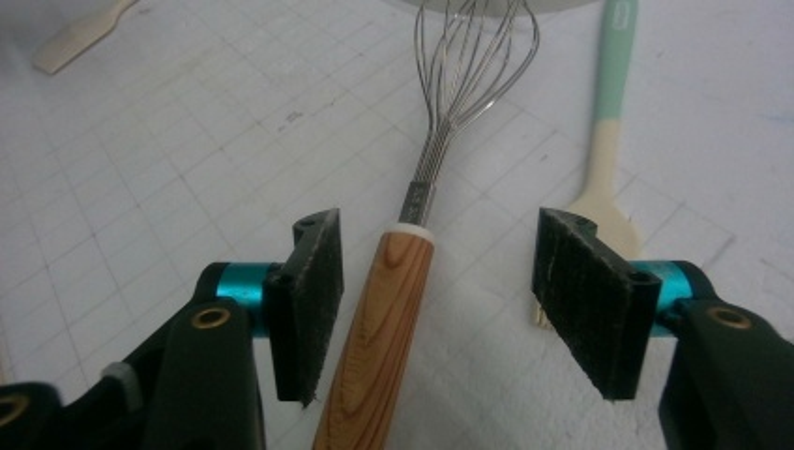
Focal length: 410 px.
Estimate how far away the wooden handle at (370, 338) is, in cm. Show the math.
Actual size ≈ 1.9 cm
Opposite edges: (348, 332), (408, 350)
Apparent size = √((408 − 348)² + (350 − 332)²) = 63 px
Depth = focal length × actual size / apparent size = 410 × 1.9 / 63 = 12.4 cm
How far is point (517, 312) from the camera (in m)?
0.144
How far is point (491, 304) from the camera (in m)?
0.146
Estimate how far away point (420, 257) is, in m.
0.139
